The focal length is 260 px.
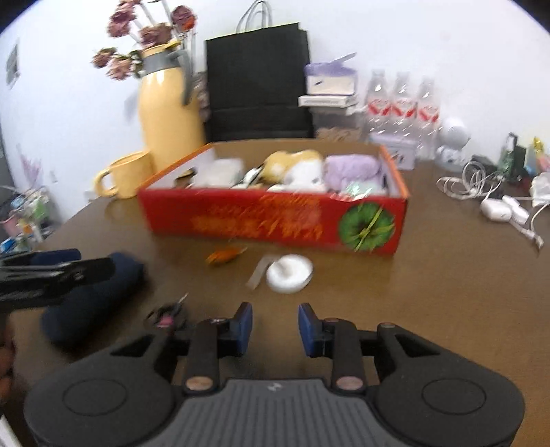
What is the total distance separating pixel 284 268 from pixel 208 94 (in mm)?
529

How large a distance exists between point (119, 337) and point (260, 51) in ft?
1.929

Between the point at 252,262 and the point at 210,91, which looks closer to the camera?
the point at 252,262

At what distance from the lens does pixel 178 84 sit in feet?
1.363

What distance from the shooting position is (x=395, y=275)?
23.7cm

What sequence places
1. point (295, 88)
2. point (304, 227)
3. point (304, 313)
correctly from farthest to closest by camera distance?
point (295, 88) > point (304, 227) > point (304, 313)

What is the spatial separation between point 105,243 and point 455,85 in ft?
2.678

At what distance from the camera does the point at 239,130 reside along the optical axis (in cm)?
57.4

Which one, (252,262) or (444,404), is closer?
(444,404)

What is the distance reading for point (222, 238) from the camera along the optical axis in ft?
0.995

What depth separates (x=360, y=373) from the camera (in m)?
0.060

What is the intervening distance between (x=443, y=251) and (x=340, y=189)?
180 mm

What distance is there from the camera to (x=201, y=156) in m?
0.435

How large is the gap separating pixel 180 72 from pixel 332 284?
0.507 meters

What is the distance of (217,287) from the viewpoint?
0.243 meters

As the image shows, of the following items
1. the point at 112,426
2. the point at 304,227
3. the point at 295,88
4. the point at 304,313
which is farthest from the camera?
the point at 295,88

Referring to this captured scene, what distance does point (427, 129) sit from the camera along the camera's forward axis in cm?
48.6

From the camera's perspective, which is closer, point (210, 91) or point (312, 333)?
point (312, 333)

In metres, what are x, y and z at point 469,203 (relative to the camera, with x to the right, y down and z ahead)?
(0.340, -0.079, 0.353)

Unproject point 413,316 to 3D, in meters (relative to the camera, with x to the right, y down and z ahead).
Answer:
(0.120, 0.059, 0.196)

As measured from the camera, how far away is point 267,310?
0.217 metres

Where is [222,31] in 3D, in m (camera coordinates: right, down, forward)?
(-0.148, -0.592, 0.503)

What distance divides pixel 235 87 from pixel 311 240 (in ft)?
1.523
